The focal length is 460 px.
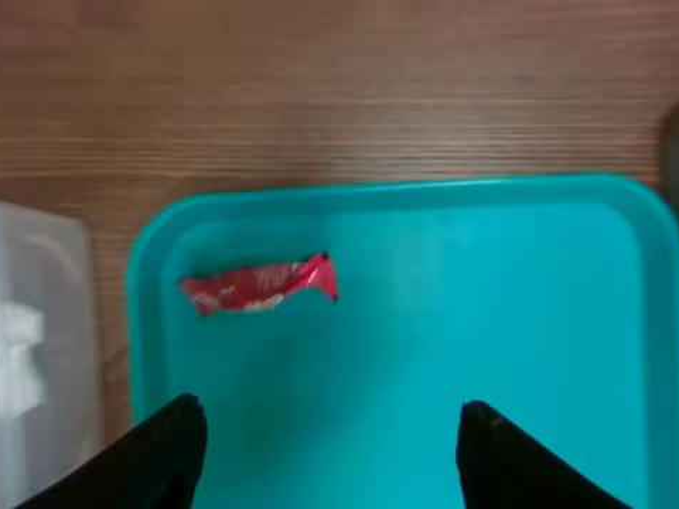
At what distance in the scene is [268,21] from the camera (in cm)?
25.7

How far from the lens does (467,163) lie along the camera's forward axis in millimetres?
261

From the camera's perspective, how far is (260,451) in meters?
0.260

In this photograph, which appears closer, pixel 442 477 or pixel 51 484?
pixel 51 484

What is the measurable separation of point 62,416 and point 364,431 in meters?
0.155

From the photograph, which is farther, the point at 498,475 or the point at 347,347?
the point at 347,347

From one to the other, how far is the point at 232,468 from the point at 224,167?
0.562 feet

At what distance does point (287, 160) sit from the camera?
0.849ft

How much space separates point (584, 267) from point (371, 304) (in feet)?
0.400

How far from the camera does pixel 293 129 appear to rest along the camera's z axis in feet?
0.849

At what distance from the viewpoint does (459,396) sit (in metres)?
0.260

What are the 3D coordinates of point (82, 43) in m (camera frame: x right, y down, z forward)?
(-0.145, -0.119, 0.255)

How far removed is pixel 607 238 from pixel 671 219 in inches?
1.23

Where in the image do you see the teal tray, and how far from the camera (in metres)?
(517, 311), 0.259 metres

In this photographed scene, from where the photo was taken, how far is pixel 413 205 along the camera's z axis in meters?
0.254

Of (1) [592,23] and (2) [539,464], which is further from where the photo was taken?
(1) [592,23]

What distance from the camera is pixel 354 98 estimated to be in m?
0.259

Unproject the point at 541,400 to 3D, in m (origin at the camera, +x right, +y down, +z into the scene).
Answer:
(0.114, 0.083, 0.261)
